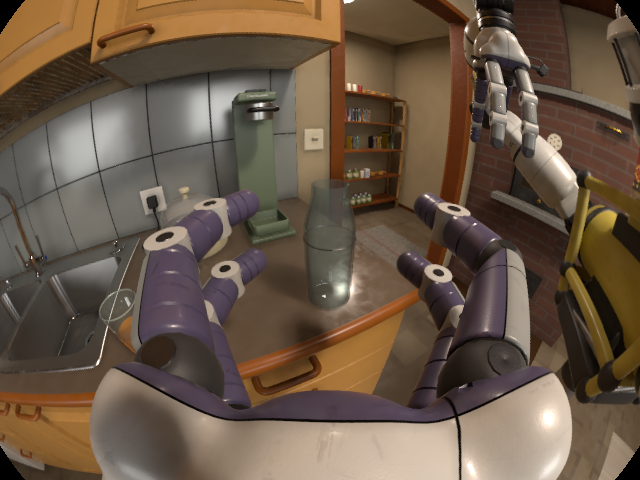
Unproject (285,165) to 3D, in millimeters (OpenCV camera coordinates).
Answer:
(-125, -270, 795)

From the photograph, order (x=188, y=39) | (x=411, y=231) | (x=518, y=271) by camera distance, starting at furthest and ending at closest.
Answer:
(x=411, y=231) → (x=188, y=39) → (x=518, y=271)

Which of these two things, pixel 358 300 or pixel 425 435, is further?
pixel 358 300

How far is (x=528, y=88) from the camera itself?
201 mm

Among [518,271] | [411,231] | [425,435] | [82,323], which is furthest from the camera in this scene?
[411,231]

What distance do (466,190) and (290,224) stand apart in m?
1.517

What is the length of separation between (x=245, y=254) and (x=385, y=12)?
266.6cm

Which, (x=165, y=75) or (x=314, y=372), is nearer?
(x=314, y=372)

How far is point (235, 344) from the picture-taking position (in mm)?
300

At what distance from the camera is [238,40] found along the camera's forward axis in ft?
1.085

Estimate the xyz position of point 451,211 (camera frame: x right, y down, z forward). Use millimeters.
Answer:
(90, -20, 139)

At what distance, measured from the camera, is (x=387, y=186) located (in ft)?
10.845

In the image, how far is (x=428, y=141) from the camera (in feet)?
8.190

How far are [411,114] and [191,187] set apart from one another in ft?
9.645

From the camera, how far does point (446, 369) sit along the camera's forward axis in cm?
5.4

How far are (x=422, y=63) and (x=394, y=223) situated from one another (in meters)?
2.167

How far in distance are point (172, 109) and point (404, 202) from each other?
124.22 inches

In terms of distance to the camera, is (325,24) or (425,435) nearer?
(425,435)

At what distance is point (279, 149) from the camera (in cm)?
75.8

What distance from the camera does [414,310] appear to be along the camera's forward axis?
1483 millimetres

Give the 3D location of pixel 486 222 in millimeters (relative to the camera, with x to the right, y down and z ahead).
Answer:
(1254, -132, 1409)

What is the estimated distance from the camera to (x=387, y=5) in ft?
4.126

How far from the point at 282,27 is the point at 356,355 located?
71.0cm
